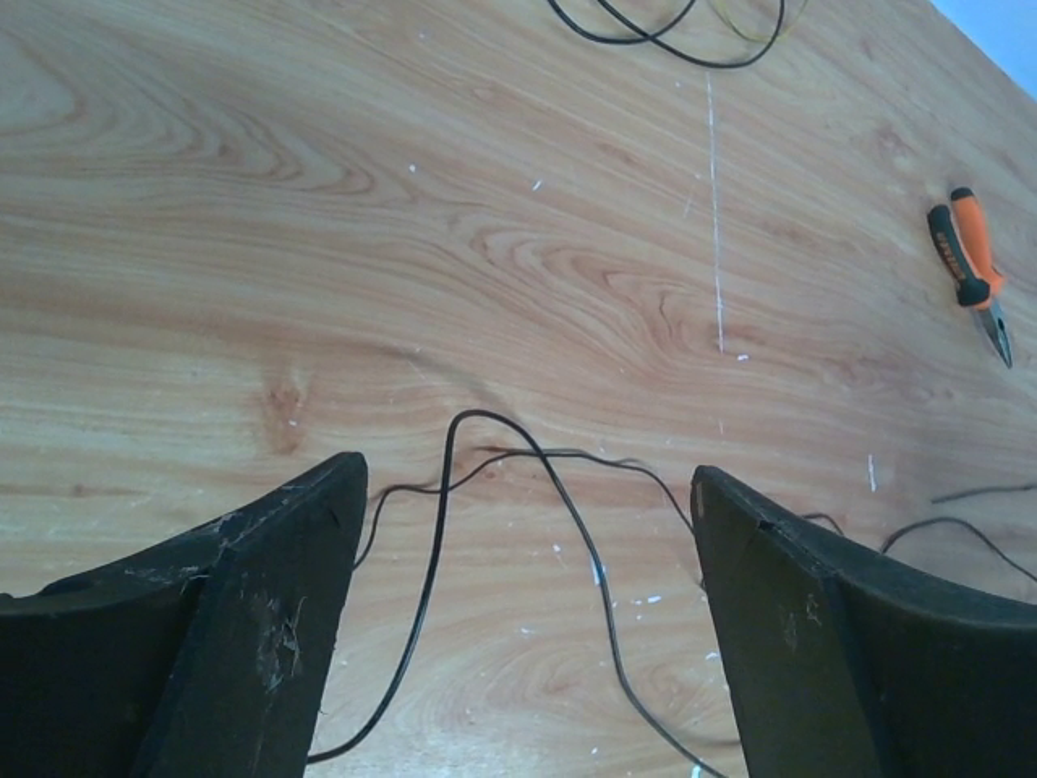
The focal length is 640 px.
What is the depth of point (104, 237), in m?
0.211
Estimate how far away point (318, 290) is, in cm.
24.8
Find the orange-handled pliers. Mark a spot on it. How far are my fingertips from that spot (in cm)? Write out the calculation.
Where the fingertips would meet: pixel (525, 473), depth ~ 14.9 cm
Orange-handled pliers: pixel (977, 279), depth ~ 51.6 cm
Forward = object depth - fingertip depth = 51.6 - 14.9 = 36.7 cm
Right of the fingertips ~ 37.2 cm
Down from the fingertips ~ -11.4 cm
Total distance = sqrt(forward**2 + right**2 + down**2) = sqrt(36.7**2 + 37.2**2 + (-11.4)**2) = 53.5 cm
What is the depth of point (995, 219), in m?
0.584
